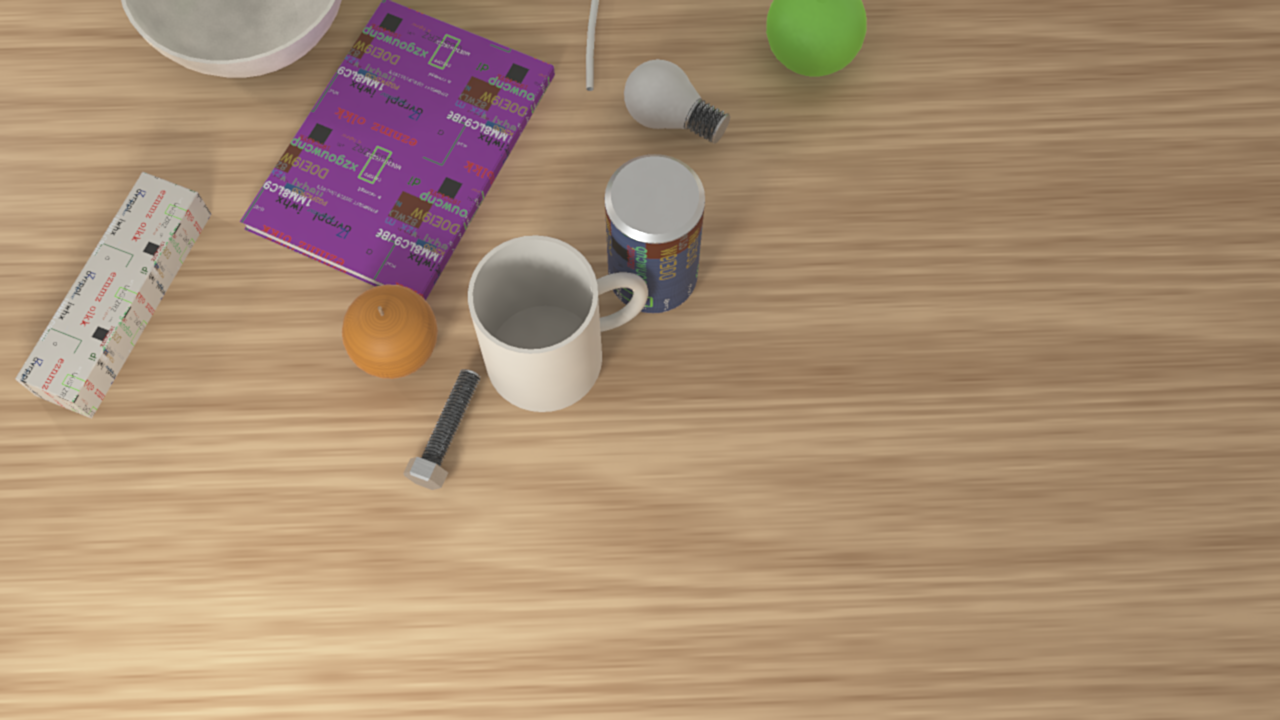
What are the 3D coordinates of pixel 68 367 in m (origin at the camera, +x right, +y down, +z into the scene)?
(-0.395, 0.005, 0.921)

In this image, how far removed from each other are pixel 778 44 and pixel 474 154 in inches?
9.66

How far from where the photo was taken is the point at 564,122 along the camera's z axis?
3.397ft

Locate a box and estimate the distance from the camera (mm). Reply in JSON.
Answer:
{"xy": [115, 295], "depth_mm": 941}

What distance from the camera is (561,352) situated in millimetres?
855

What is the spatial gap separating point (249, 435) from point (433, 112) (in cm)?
28.2

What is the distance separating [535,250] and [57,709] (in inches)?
17.04

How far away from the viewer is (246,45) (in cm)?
105.7

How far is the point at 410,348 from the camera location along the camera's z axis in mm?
912

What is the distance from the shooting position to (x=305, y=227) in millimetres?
986

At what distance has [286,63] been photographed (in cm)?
100.8

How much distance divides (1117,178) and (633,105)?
0.37 metres

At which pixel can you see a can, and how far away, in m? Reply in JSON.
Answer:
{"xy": [655, 228], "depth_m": 0.865}

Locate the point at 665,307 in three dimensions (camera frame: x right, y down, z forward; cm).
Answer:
(1.8, -3.8, 96.4)

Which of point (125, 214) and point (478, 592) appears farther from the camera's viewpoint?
point (125, 214)

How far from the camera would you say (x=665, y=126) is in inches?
39.75

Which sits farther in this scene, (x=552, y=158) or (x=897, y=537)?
(x=552, y=158)

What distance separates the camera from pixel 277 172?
39.50 inches

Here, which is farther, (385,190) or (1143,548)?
(385,190)
